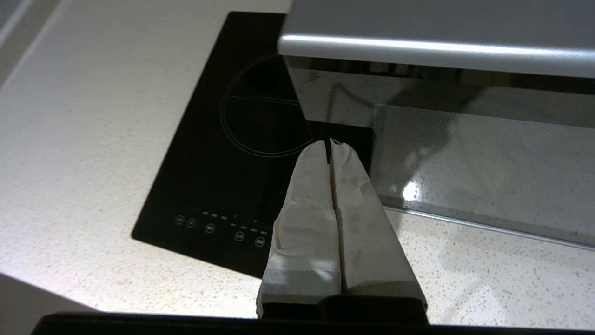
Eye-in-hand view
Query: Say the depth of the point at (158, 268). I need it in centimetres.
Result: 40.1 cm
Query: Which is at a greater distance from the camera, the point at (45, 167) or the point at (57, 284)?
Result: the point at (45, 167)
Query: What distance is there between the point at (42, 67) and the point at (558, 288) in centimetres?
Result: 91.4 cm
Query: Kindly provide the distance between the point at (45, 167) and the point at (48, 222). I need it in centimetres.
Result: 10.5 cm
